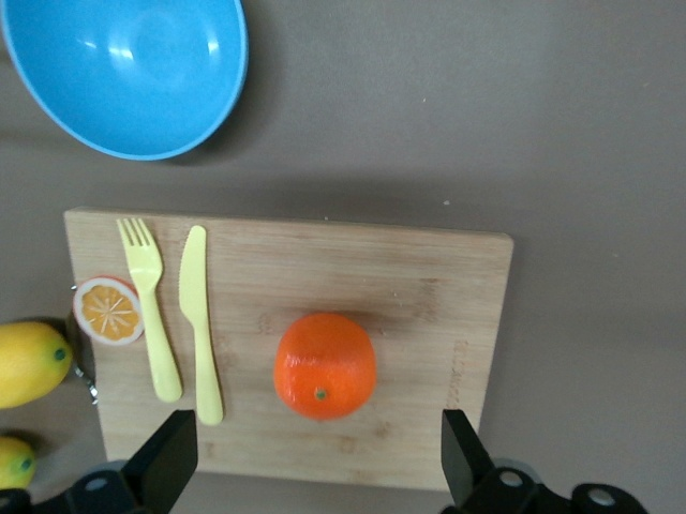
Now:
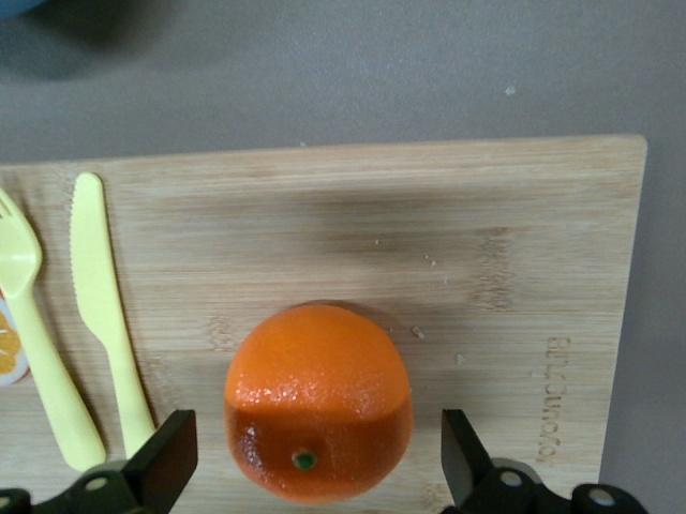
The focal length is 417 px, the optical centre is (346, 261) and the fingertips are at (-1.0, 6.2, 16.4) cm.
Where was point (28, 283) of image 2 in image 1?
[153, 285]
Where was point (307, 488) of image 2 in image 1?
[319, 410]
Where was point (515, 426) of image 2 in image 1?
[433, 389]
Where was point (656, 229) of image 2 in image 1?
[519, 285]
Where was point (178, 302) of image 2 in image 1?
[242, 303]
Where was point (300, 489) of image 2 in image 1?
[315, 410]
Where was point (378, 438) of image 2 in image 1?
[358, 389]
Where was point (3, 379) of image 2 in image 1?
[123, 341]
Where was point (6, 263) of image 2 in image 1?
[141, 273]
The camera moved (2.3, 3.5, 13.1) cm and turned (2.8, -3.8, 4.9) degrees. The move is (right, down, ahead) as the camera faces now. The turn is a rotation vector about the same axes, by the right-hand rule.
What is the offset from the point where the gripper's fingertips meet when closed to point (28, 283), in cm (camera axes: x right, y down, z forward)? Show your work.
In image 1: (153, 285)
Lens distortion: small
Without the rotation = (153, 285) rotated by (-2.8, 3.8, -4.9) degrees = (188, 319)
Parallax in x = 188 - 28 = 160 px
Pixels from centre = 188 - 346 = -158 px
Depth = (focal length · move right - pixels from centre · move ahead) / parallax = (417 · 2.3 - (-158) · 13.1) / 160 = (959.1 - (-2069.8)) / 160 = 3028.9 / 160 = 18.9 cm
Right of the camera ≈ -14.6 cm
Down from the camera ≈ 1.0 cm
Offset = (right, down, depth) - fingertips = (-14.6, 1.0, 18.9) - (-1.0, 6.2, 16.4) = (-13.6, -5.2, 2.5) cm
If I closed now, would that point be between the fingertips? no
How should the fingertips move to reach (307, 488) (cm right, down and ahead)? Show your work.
In image 1: (319, 410)
Lens distortion: small
Without the rotation = (319, 410) rotated by (-2.8, 3.8, -4.9) degrees = (360, 434)
Parallax in y = 434 - 488 = -54 px
Pixels from centre = 434 - 261 = 173 px
Depth = (focal length · move down - pixels from centre · move ahead) / parallax = (417 · 3.5 - 173 · 13.1) / (-54) = (1459.5 - 2266.3) / (-54) = -806.8 / (-54) = 14.9 cm
Right of the camera = (x - centre x) · depth / focal length = (307 - 346) · 14.9 / 417 = -1.4 cm
Down from the camera = (y - centre y) · depth / focal length = (488 - 261) · 14.9 / 417 = 8.1 cm
Offset = (right, down, depth) - fingertips = (-1.4, 8.1, 14.9) - (-1.0, 6.2, 16.4) = (-0.4, 1.9, -1.5) cm
If I closed now, would that point be between the fingertips? no
